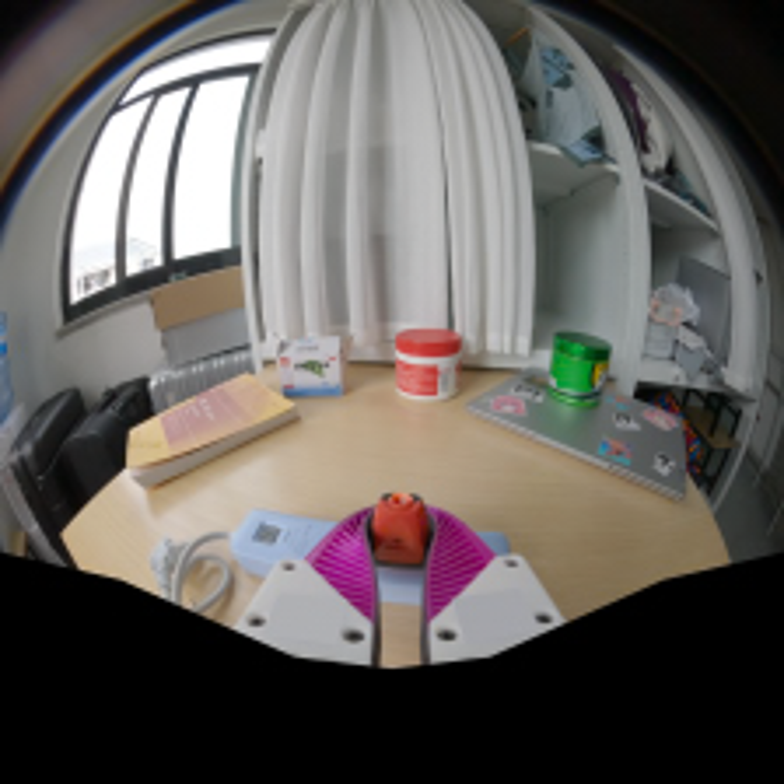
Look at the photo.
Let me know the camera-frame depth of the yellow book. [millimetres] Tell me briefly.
About 382 millimeters.
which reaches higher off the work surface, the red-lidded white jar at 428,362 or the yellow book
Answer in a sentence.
It's the red-lidded white jar.
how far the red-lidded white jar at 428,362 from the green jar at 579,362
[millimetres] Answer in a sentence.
I'd say 209 millimeters.
